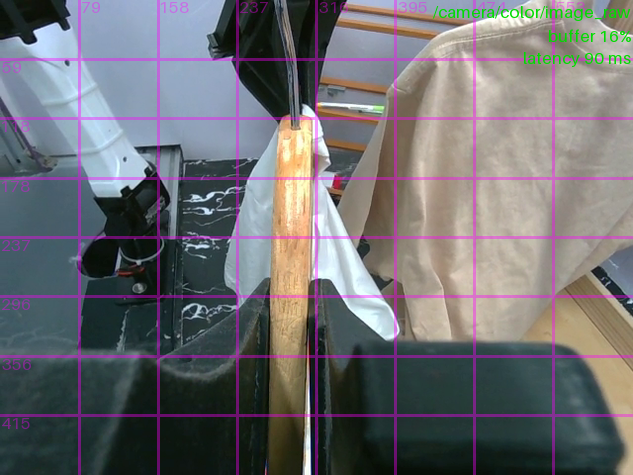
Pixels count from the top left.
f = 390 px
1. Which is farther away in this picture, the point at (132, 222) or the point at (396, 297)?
point at (132, 222)
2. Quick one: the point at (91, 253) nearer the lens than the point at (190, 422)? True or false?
False
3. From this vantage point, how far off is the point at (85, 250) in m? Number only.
0.616
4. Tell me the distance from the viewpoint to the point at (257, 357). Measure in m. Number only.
0.075
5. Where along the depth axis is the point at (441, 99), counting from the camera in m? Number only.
0.311
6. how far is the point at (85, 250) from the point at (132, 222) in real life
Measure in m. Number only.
0.154
